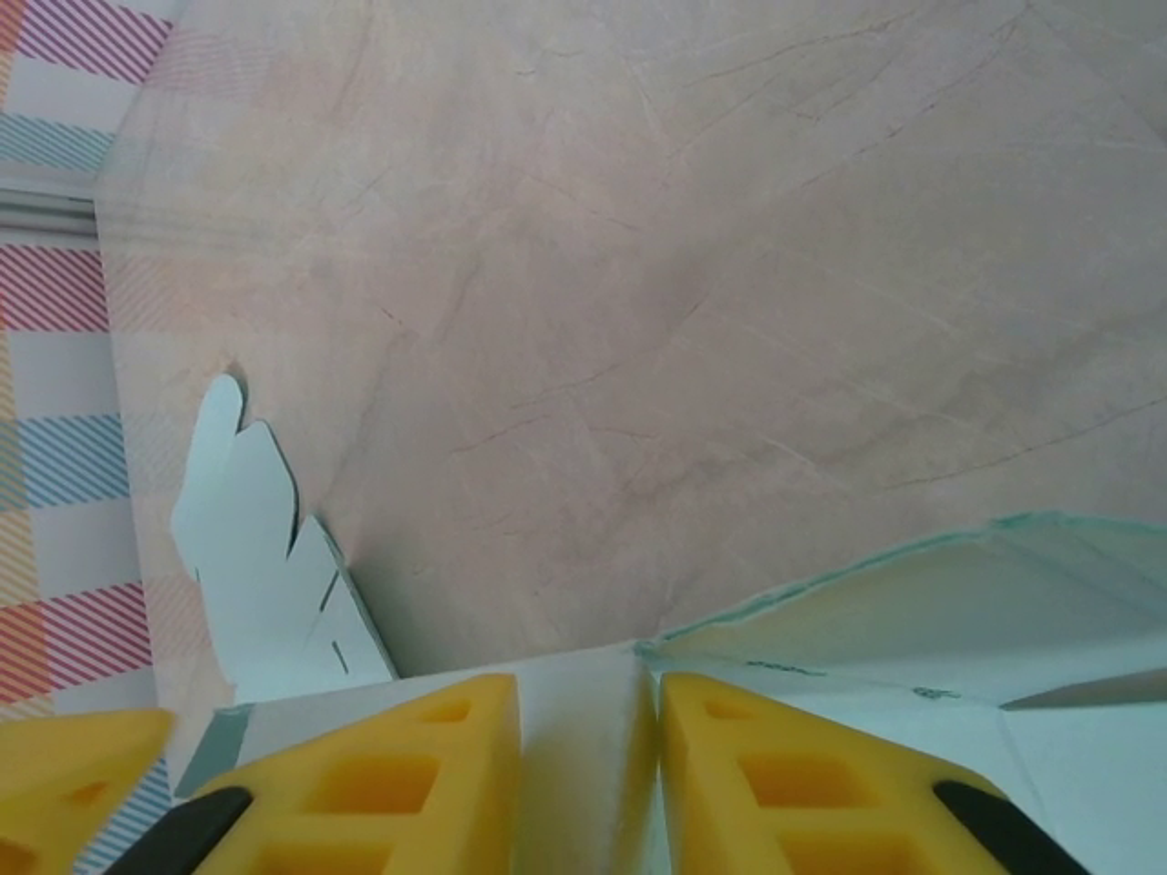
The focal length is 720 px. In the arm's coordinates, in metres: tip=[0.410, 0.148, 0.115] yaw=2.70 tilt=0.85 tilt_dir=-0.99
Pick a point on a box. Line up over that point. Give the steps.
Box: at (912, 620)
Where the gripper would land: (586, 710)
Gap right in the image ≈ 0.007 m
Gap up in the image ≈ -0.009 m (measured parallel to the ground, though from here the point appears above the landing spot)
Image right, in the arm's axes = (cos(yaw), sin(yaw)) = (cos(2.70), sin(2.70)) = (-0.904, 0.427)
Image up, in the arm's axes = (-sin(yaw), cos(yaw)) = (-0.427, -0.904)
Move = gap right · image right + gap up · image up = 0.007 · (-0.904, 0.427) + (-0.009) · (-0.427, -0.904) = (-0.002, 0.011) m
New position = tip + move = (0.410, 0.148) + (-0.002, 0.011) = (0.408, 0.159) m
Distance to move = √((-0.002)² + 0.011²) = 0.011 m
Lined up before moving (within 0.02 m)? 0.011 < 0.02, so yes
